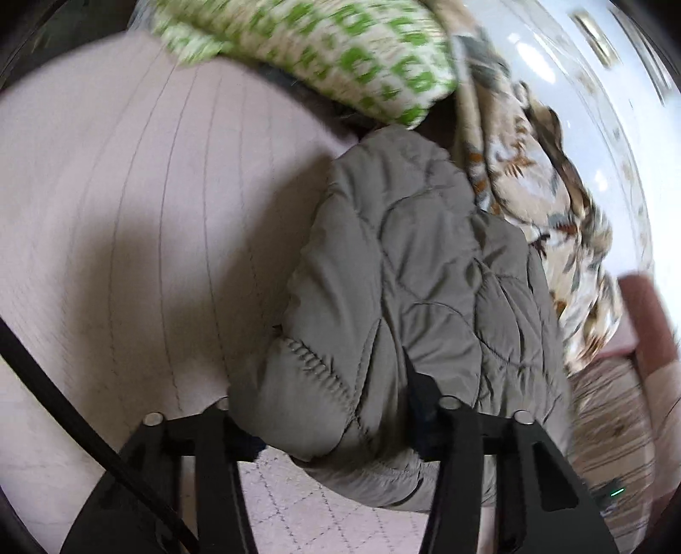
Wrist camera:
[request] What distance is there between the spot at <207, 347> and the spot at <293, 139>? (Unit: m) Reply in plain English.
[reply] The distance of the spot at <207, 347> from the spot at <293, 139> is about 0.251 m.
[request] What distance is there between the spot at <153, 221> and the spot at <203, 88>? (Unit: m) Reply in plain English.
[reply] The distance of the spot at <153, 221> from the spot at <203, 88> is about 0.209 m.
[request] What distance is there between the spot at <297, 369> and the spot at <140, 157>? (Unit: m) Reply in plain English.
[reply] The distance of the spot at <297, 369> from the spot at <140, 157> is about 0.215 m.
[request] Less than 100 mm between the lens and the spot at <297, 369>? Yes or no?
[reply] Yes.
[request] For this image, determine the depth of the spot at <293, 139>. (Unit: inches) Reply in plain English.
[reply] From the viewpoint of this photo, the spot at <293, 139> is 10.9 in away.
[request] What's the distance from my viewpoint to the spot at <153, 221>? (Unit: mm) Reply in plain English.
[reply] The range from the camera to the spot at <153, 221> is 147 mm.
